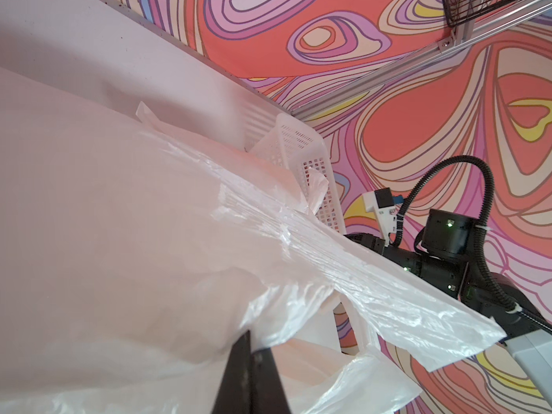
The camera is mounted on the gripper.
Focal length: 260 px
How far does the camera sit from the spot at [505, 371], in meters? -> 0.660 m
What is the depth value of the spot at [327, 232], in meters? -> 0.169 m
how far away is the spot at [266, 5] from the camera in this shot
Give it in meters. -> 0.467 m
